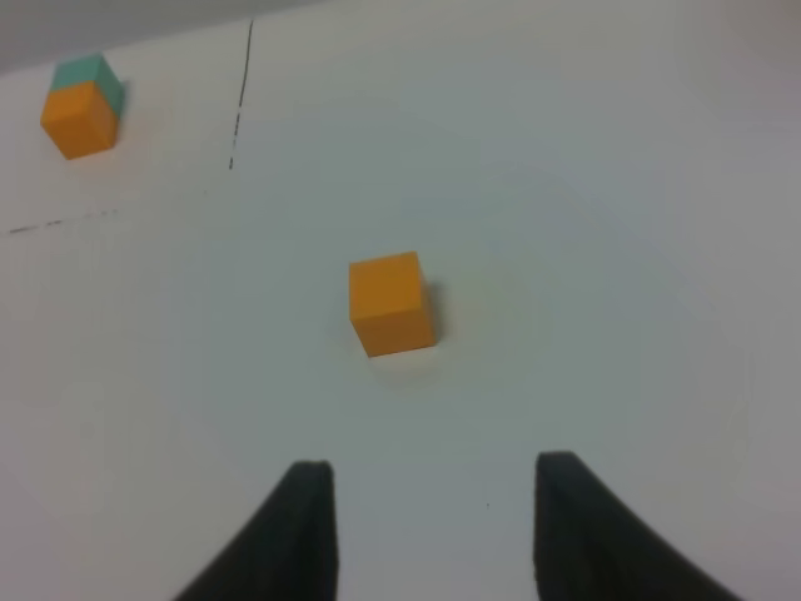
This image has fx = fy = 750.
To pick up the orange cube near x=391, y=307, how wide is it across?
Options: 4 cm | 2 cm | 8 cm
Answer: 4 cm
Estimate depth: the teal cube near x=93, y=68.
Options: 19 cm | 35 cm | 11 cm | 63 cm
Answer: 63 cm
Checking: how far is the orange cube near x=391, y=307 from my camera right now?
Options: 41 cm | 75 cm | 22 cm | 12 cm
Answer: 41 cm
